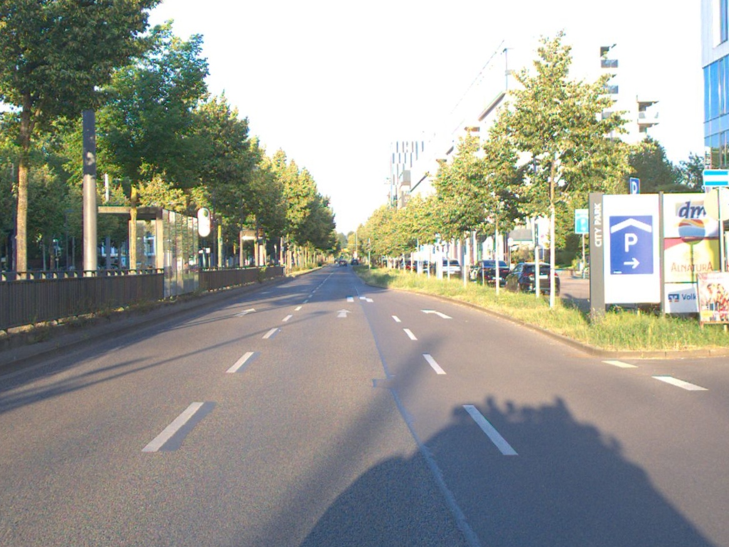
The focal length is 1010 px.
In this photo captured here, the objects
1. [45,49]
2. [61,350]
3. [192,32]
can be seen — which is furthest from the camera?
[192,32]

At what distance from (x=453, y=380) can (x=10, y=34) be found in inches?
398

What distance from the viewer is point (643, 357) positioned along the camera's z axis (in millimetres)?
16541

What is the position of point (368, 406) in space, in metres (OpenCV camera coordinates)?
(0.04, 1.37, 10.95)

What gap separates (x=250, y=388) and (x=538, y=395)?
3.39 meters

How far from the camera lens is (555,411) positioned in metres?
10.5

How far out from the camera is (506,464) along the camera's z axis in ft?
25.5

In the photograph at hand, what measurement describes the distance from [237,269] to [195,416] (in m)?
40.1

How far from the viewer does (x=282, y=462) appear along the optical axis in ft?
25.9

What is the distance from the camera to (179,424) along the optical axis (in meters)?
9.40

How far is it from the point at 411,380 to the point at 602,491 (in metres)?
6.32

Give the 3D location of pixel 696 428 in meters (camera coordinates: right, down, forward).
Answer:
(2.95, 1.32, 9.09)

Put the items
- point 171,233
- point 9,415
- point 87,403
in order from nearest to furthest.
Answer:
1. point 9,415
2. point 87,403
3. point 171,233

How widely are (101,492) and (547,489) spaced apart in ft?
9.90

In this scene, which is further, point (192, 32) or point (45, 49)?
point (192, 32)

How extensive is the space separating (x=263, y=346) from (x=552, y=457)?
33.2ft

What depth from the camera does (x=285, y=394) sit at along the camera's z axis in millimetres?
11641

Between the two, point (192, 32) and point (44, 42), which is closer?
point (44, 42)

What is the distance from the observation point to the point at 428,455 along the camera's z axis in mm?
8121

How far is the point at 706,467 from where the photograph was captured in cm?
760

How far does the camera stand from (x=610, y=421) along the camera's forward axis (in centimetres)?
973

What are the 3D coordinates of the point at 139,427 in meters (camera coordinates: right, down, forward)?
(-2.05, 1.34, 9.21)

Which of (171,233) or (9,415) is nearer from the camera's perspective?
(9,415)
